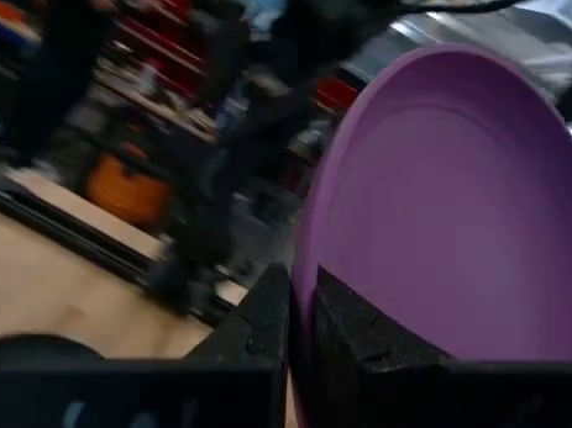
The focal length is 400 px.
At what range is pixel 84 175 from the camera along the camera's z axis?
2584 millimetres

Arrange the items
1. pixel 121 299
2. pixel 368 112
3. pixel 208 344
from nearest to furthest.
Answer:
pixel 208 344
pixel 368 112
pixel 121 299

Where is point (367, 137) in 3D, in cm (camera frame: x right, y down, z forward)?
(2.9, -2.8, 14.8)

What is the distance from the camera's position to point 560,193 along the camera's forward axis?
0.205m

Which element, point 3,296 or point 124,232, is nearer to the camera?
point 3,296

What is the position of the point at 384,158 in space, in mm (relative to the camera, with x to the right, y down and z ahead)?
(37, -21, 155)

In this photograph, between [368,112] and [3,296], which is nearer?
[368,112]

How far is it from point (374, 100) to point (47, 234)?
0.714m

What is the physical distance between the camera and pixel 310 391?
0.289 ft

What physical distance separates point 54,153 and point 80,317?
2678mm

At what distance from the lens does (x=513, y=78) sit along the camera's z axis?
0.180m

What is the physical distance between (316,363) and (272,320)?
1.8 cm

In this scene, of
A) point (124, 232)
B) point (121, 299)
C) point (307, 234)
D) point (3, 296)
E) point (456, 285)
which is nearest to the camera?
point (307, 234)

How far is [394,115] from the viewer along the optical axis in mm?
158

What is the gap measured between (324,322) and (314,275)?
0.055 feet

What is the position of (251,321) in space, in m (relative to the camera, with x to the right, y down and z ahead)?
(-0.006, 0.019, 0.071)

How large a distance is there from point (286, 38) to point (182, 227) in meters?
0.406

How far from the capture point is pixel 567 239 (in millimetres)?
205

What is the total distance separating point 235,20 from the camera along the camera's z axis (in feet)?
1.039

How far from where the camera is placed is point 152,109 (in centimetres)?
292.6

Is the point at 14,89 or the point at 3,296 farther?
the point at 14,89

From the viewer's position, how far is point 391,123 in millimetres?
157

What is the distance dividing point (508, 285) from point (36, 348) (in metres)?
0.499
